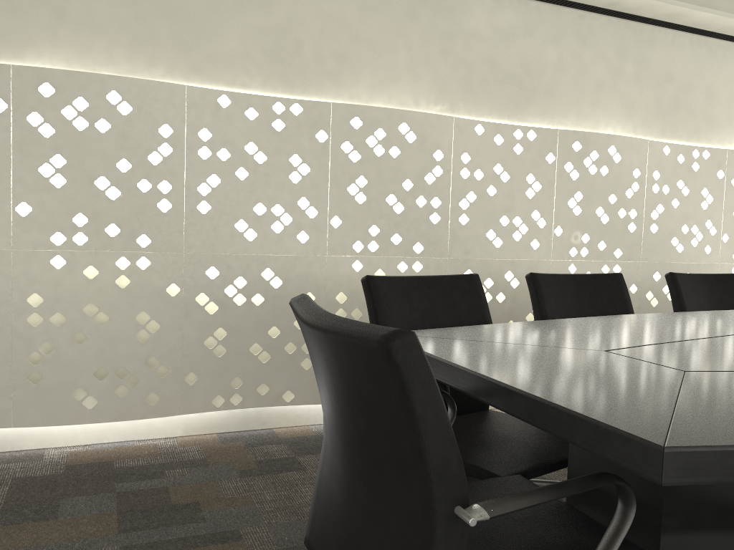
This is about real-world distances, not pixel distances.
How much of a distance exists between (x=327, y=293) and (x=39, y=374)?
1.16m

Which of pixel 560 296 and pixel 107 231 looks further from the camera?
pixel 107 231

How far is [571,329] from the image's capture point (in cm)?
148

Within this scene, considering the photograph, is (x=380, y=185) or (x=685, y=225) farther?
(x=685, y=225)

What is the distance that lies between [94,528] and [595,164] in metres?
2.73

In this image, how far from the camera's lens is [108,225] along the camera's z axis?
241 centimetres

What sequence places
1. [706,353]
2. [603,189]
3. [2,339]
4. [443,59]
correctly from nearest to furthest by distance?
[706,353], [2,339], [443,59], [603,189]

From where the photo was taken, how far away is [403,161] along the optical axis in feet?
9.30

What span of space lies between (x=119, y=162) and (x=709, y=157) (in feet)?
10.2

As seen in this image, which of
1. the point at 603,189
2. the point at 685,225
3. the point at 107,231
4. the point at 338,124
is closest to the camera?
the point at 107,231

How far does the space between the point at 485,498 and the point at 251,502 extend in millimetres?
1074

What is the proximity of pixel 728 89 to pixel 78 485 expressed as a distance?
3.84 meters

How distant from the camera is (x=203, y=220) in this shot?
99.2 inches

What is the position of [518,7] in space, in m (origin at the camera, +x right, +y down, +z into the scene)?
(0.73, -1.30, 3.08)

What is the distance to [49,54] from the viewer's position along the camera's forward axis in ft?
7.64

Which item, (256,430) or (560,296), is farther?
(256,430)

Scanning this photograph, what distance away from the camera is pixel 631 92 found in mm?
3390

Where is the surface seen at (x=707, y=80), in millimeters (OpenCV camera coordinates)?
(1927, -1100, 3593)

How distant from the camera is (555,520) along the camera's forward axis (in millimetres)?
1068

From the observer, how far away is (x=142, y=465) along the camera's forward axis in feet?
7.48

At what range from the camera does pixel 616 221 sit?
3.35m

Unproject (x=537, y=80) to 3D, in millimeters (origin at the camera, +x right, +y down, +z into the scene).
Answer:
(844, -965, 3153)

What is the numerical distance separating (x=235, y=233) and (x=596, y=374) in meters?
1.84
